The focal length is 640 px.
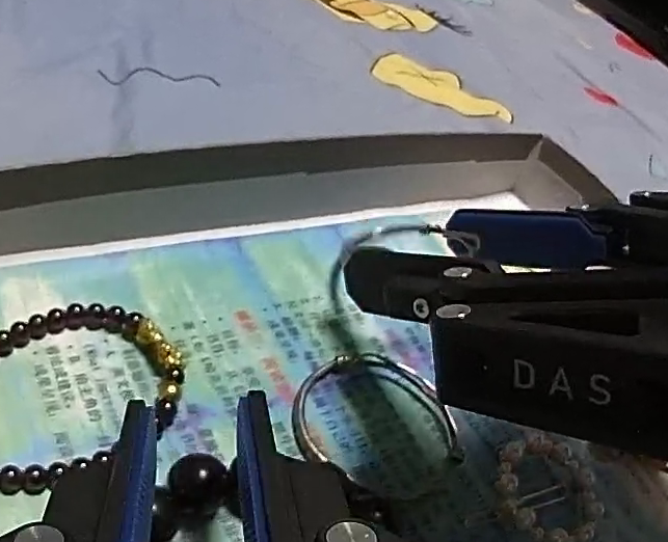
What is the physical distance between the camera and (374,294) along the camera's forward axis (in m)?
0.181

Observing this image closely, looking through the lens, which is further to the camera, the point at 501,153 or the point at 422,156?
the point at 501,153

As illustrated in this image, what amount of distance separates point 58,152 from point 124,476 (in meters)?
0.166

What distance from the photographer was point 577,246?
0.190m

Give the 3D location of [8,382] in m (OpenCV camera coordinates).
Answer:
(-0.080, 0.029, 0.143)

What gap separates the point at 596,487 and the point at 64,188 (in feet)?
0.614

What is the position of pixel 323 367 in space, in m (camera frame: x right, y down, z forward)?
(-0.003, 0.028, 0.186)

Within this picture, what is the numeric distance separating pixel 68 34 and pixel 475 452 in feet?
0.892

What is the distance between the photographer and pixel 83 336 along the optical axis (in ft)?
0.530

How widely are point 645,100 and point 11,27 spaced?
1.936 ft

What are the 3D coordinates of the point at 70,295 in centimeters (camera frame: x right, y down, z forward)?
(-7.4, 0.7, 16.9)

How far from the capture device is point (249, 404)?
116 mm

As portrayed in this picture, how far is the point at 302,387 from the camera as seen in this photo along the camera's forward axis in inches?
6.96

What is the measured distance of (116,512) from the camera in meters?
0.079

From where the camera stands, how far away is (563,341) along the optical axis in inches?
4.10

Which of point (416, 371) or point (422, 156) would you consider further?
point (422, 156)

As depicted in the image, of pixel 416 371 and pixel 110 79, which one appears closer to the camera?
pixel 416 371

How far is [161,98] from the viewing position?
269mm

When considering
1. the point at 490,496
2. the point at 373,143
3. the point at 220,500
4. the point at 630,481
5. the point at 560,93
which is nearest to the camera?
the point at 220,500

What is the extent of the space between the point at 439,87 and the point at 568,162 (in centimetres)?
13.4

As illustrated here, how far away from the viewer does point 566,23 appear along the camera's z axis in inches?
29.45

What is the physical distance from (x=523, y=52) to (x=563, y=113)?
12.2 cm

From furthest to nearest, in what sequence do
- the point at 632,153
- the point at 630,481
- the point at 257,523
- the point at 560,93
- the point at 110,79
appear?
the point at 560,93 > the point at 632,153 > the point at 110,79 > the point at 630,481 > the point at 257,523
